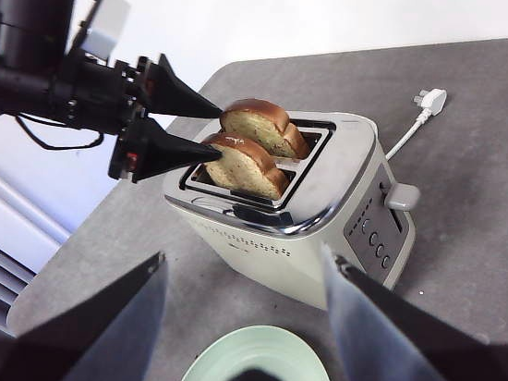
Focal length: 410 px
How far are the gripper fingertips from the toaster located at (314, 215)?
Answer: 22.7 cm.
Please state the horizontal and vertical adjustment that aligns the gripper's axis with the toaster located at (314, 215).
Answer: Right by 5.8 cm, then down by 8.3 cm.
